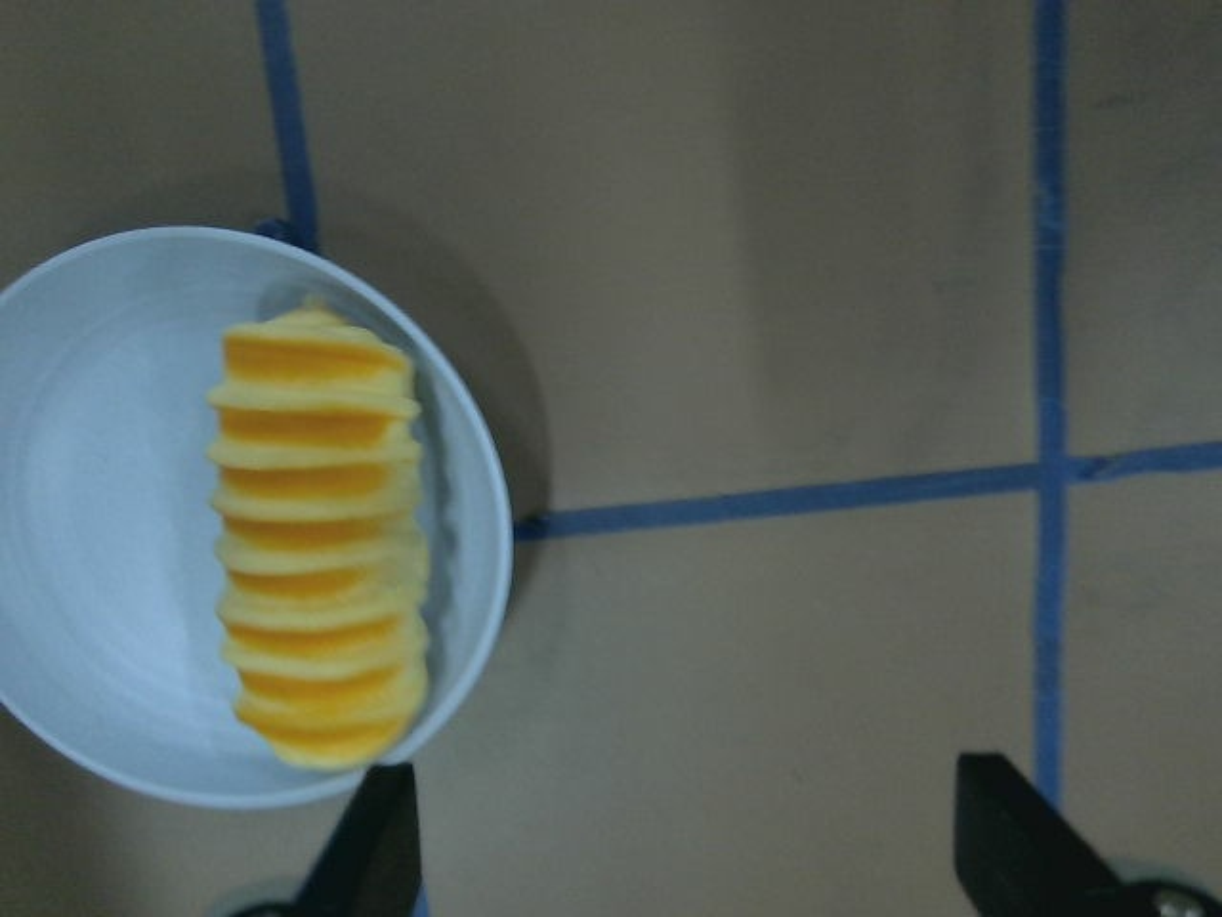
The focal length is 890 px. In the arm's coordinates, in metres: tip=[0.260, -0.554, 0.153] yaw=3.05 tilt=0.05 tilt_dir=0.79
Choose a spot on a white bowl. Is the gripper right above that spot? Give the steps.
White bowl: pixel (111, 669)
Spot straight below the gripper: (663, 553)
Offset right in the picture ≈ -0.201 m
Offset up in the picture ≈ -0.040 m
Picture right, in the arm's axes = (cos(yaw), sin(yaw)) = (cos(3.05), sin(3.05)) = (-0.996, 0.091)
Picture up, in the arm's axes = (-sin(yaw), cos(yaw)) = (-0.091, -0.996)
Move = offset right × picture right + offset up × picture up = -0.201 × (-0.996, 0.091) + (-0.040) × (-0.091, -0.996) = (0.204, 0.022) m
New position = tip + move = (0.260, -0.554) + (0.204, 0.022) = (0.464, -0.532) m
Length of the move = √(0.204² + 0.022²) = 0.205 m
Lined up (within 0.02 m)? 0.205 ≥ 0.02, so no
